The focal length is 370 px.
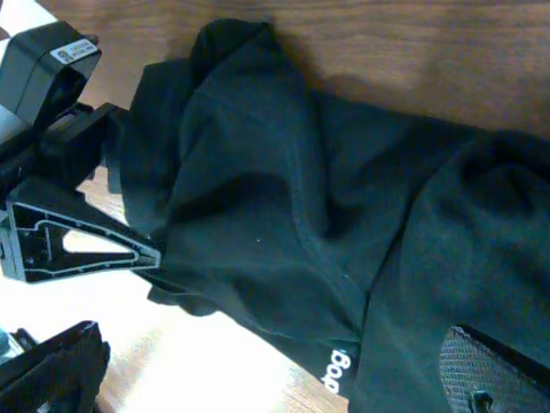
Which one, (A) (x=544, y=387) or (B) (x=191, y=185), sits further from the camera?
(B) (x=191, y=185)

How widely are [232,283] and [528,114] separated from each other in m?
0.159

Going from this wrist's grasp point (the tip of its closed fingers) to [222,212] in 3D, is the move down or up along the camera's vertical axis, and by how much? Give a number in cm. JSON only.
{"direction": "up", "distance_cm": 3.1}

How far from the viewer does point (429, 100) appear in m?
0.170

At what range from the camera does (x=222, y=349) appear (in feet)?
1.010

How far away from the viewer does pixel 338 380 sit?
200mm

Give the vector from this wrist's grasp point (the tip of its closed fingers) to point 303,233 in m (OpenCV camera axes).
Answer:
(0.014, -0.022, 0.080)

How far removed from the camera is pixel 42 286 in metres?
0.549

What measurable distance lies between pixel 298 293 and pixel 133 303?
25.7 cm

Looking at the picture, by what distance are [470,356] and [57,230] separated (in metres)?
0.206

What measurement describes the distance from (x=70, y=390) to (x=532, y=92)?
0.182 m

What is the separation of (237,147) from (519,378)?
15.9 cm

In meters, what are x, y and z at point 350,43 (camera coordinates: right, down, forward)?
(0.038, -0.082, 0.186)

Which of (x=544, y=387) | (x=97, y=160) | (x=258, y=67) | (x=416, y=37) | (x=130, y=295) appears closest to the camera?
(x=544, y=387)

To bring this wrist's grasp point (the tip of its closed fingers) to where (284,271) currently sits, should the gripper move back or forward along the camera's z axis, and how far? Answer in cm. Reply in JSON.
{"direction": "forward", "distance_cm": 9.8}

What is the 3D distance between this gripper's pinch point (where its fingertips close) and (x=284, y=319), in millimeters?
104

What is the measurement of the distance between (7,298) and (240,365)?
61.1 cm

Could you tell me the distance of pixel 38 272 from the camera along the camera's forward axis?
208 millimetres

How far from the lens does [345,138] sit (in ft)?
0.597

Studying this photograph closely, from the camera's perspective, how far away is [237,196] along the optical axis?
19.9cm

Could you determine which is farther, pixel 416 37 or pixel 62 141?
pixel 62 141

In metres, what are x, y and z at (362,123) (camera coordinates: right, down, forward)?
(0.042, -0.040, 0.180)

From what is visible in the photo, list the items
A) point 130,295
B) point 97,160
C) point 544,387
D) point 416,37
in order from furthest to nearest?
point 130,295, point 97,160, point 416,37, point 544,387

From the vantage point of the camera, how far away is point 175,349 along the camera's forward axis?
35.4 centimetres

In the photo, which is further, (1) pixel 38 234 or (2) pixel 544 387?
(1) pixel 38 234

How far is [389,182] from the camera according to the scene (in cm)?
16.5

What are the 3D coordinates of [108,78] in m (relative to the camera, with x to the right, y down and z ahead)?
(-0.147, -0.113, 0.325)
